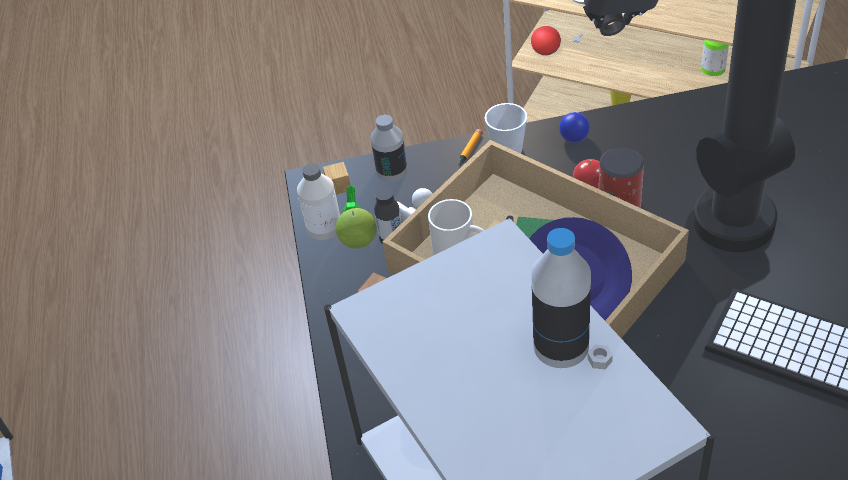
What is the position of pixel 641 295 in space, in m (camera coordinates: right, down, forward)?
(0.342, 0.087, 1.727)

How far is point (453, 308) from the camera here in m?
1.40

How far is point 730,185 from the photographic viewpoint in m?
1.73

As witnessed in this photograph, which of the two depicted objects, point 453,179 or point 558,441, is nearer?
point 558,441

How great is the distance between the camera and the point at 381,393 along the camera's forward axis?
5.600 feet

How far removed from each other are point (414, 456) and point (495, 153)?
61.4cm

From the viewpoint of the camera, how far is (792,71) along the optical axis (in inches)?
84.19

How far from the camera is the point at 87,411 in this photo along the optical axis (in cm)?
265.4

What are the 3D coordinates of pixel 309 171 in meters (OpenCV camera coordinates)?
(-0.194, -0.116, 1.860)

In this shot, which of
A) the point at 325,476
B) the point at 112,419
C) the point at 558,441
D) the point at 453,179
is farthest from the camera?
the point at 112,419

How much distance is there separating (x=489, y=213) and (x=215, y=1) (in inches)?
85.79

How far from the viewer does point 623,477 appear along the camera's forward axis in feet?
3.98

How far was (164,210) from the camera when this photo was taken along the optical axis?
3110mm

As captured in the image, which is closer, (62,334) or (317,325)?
(317,325)

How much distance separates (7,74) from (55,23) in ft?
0.94

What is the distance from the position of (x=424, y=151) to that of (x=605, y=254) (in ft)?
1.47

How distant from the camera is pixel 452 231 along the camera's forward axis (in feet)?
5.93

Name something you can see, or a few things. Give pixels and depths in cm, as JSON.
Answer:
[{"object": "mug", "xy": [447, 219], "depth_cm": 188.7}, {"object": "block", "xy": [338, 176], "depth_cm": 199.4}]
